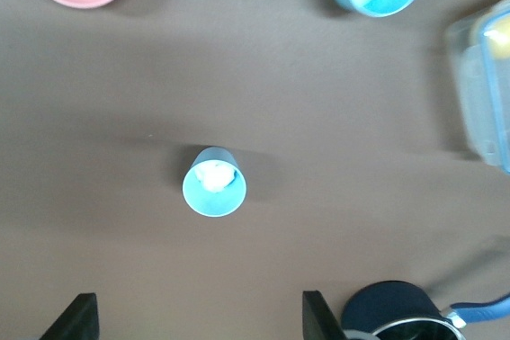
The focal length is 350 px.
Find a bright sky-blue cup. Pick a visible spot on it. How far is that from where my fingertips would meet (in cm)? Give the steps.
Where the fingertips would meet: at (201, 296), depth ≈ 16.4 cm
Bright sky-blue cup: at (219, 203), depth ≈ 47.1 cm
Ahead = object depth - fingertip depth = 47.1 - 16.4 = 30.7 cm
Right of the fingertips ≈ 0.4 cm
Down from the fingertips ≈ -1.4 cm
Total distance = sqrt(ahead^2 + right^2 + down^2) = sqrt(30.7^2 + 0.4^2 + (-1.4)^2) = 30.7 cm
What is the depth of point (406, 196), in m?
0.521
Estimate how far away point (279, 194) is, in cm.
52.2
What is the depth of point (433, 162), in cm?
50.1
